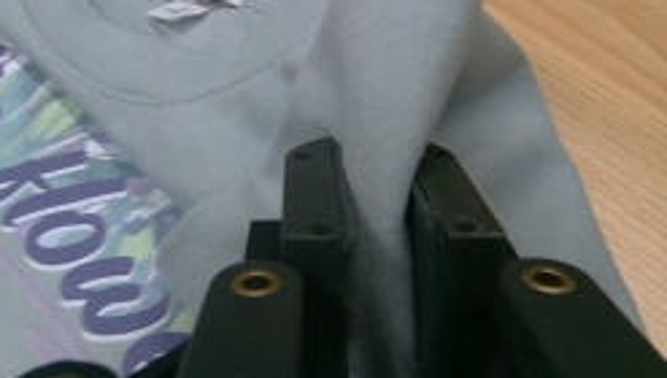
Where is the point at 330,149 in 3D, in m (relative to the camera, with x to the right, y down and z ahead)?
(-0.001, -0.007, 0.104)

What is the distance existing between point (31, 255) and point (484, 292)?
0.126 meters

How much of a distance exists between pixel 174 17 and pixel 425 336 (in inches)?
5.29

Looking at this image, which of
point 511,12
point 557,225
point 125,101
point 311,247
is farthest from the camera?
point 511,12

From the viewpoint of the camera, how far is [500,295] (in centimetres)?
6.9

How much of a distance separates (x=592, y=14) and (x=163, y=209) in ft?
0.486

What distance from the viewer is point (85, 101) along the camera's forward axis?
0.556 feet

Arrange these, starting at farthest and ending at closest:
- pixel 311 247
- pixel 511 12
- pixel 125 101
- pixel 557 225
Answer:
1. pixel 511 12
2. pixel 125 101
3. pixel 557 225
4. pixel 311 247

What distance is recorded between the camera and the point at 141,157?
0.162 metres

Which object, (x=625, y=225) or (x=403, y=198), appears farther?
(x=625, y=225)

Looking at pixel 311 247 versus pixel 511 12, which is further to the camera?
pixel 511 12

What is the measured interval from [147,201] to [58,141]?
3.5 centimetres

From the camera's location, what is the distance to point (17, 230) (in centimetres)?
15.7

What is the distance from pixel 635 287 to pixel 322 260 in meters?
0.110

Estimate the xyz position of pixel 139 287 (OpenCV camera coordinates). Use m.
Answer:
(-0.050, 0.025, 0.150)

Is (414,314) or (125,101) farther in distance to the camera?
(125,101)

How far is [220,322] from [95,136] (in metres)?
0.125

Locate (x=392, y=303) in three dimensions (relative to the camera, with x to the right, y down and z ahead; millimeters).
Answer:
(9, 17, 89)

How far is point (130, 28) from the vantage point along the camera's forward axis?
17.6 centimetres

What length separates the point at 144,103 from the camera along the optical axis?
6.45 inches

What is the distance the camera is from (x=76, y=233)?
0.156m

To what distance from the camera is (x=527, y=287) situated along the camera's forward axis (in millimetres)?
68

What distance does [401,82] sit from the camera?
0.098 meters
